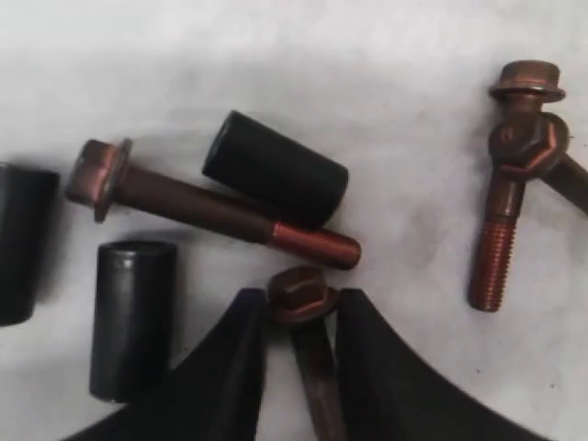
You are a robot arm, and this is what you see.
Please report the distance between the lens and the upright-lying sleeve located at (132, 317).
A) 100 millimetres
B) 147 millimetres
A
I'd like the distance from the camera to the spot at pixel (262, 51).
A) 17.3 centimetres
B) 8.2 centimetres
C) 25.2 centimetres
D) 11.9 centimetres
D
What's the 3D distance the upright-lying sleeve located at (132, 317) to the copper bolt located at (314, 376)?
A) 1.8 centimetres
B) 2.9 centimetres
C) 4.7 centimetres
C
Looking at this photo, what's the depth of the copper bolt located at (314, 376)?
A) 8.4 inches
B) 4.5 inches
B
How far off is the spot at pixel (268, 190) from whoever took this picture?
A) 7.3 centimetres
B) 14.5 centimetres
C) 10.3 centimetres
C
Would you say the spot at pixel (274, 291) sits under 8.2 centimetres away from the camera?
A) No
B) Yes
A
